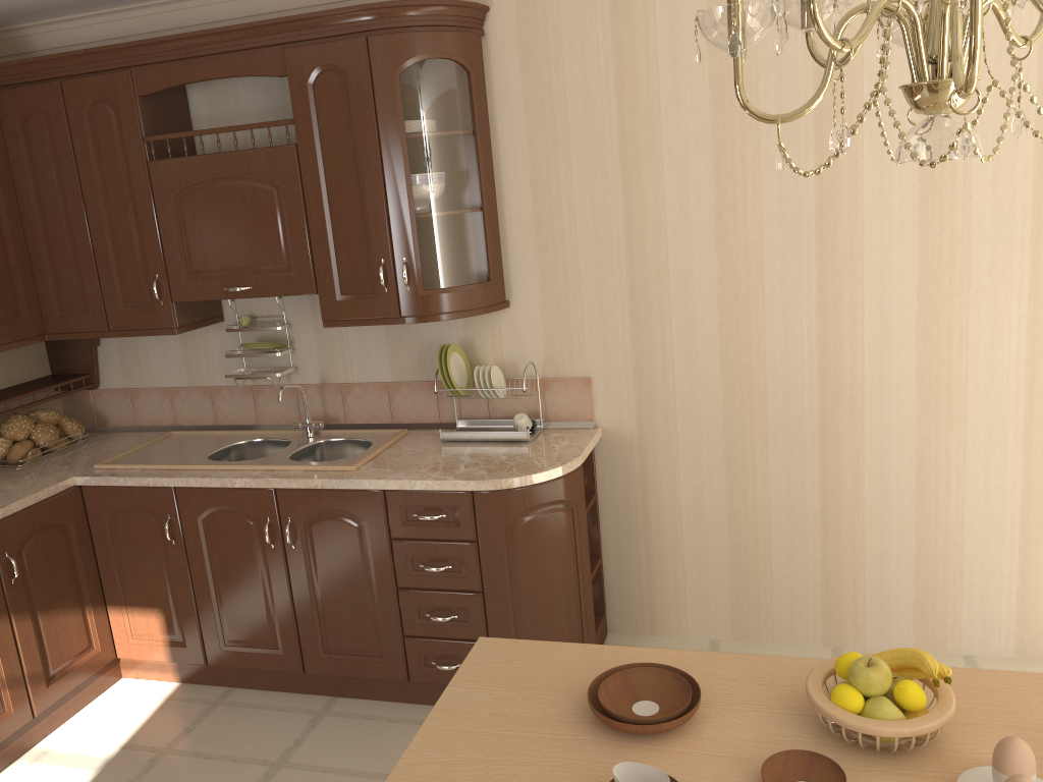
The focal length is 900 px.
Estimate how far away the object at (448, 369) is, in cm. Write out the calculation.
Edges: (451, 345), (453, 389)
Actual size ≈ 16.0 cm
Size in pixels = √((453 − 451)² + (389 − 345)²) = 44 px
Depth = focal length × actual size ÷ size in pixels = 900 × 16.0 ÷ 44 = 327.3 cm
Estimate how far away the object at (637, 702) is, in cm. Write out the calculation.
Edges: (588, 697), (700, 697)
Actual size ≈ 20.4 cm
Size in pixels = 700 − 588 = 112 px
Depth = focal length × actual size ÷ size in pixels = 900 × 20.4 ÷ 112 = 163.9 cm
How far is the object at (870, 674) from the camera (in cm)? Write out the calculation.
Edges: (848, 676), (893, 676)
Actual size ≈ 7.5 cm
Size in pixels = 893 − 848 = 45 px
Depth = focal length × actual size ÷ size in pixels = 900 × 7.5 ÷ 45 = 150.0 cm
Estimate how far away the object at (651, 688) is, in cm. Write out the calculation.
Edges: (597, 694), (692, 694)
Actual size ≈ 17.3 cm
Size in pixels = 692 − 597 = 95 px
Depth = focal length × actual size ÷ size in pixels = 900 × 17.3 ÷ 95 = 163.9 cm
